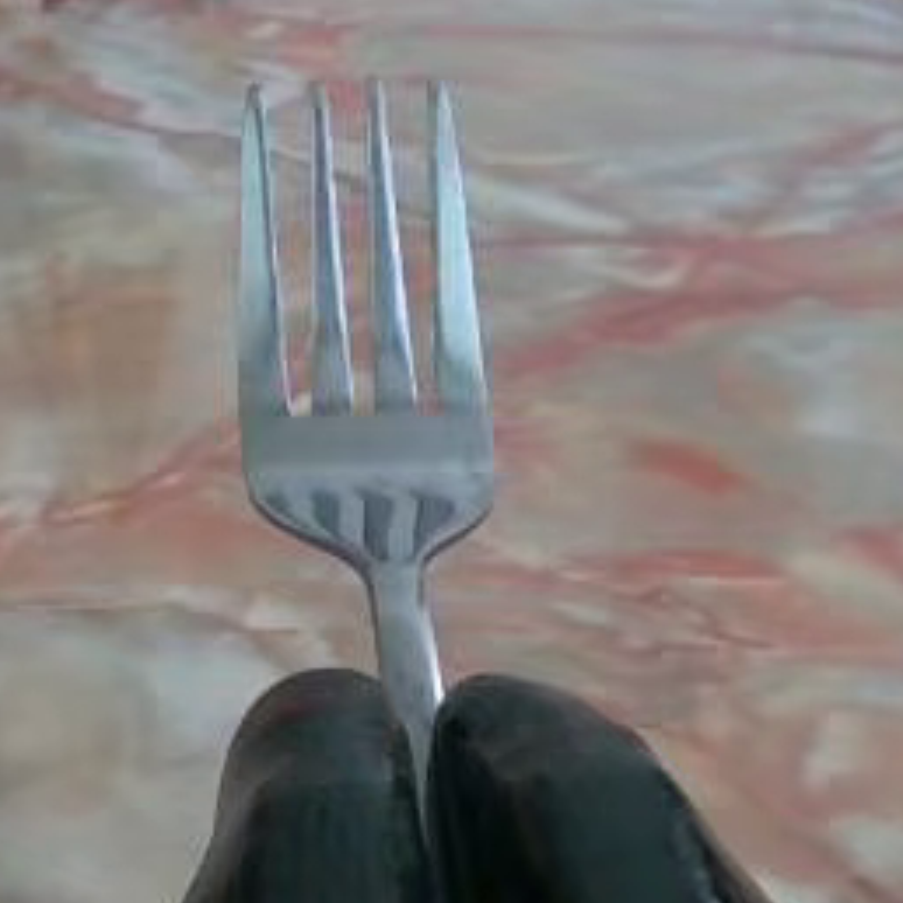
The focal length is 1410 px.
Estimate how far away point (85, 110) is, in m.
0.49
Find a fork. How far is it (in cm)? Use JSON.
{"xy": [369, 460], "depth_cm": 13.1}
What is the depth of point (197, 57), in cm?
55.0
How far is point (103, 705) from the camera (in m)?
0.24
